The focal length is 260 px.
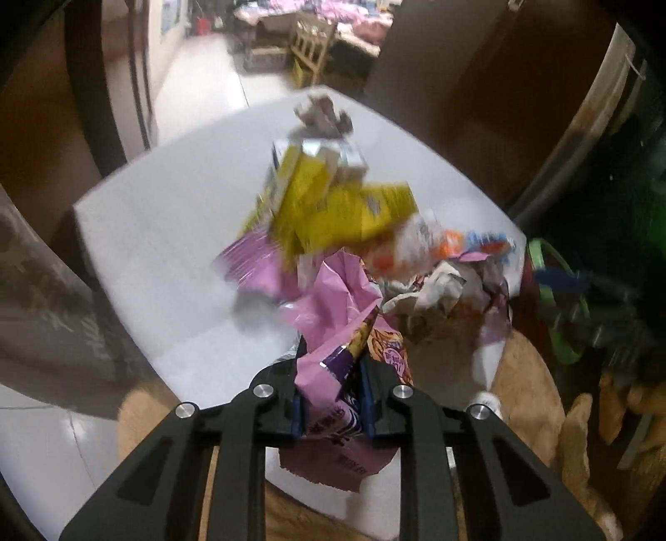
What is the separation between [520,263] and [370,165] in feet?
1.00

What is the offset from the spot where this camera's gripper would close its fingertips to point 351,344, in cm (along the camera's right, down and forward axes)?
(0.7, -1.0, -3.4)

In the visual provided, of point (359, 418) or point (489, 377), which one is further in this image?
point (489, 377)

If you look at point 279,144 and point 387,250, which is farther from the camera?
point 279,144

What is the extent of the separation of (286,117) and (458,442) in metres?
0.44

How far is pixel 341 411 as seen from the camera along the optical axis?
8.1 cm

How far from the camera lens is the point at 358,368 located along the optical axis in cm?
9.8

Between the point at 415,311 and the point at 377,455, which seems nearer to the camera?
the point at 377,455

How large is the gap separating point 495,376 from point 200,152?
1.531ft

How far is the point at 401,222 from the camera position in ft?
0.73

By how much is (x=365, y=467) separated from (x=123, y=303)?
0.760ft

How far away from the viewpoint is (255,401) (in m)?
0.07

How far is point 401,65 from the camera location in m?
0.67

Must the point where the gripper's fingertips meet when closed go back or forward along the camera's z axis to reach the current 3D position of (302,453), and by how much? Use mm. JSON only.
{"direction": "back", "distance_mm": 43}

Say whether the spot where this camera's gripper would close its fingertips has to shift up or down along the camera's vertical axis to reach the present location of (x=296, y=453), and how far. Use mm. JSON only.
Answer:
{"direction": "down", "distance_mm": 38}

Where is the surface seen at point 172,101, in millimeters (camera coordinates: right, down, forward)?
(-939, -1042, 991)

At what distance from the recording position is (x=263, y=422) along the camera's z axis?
0.224 feet

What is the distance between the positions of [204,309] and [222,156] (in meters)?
0.20

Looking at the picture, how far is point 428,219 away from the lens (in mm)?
240

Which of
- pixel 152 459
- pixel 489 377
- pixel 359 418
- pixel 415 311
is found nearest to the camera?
pixel 152 459

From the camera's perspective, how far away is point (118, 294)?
0.18 meters

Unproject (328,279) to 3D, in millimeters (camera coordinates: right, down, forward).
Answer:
(-2, 0, 124)

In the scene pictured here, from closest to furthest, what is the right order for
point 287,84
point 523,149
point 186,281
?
1. point 186,281
2. point 523,149
3. point 287,84

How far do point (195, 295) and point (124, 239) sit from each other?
0.366ft

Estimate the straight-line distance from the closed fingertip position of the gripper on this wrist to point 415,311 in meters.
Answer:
0.08

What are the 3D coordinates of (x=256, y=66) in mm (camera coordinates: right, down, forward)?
(-549, -1524, 1283)

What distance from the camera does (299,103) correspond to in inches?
15.07
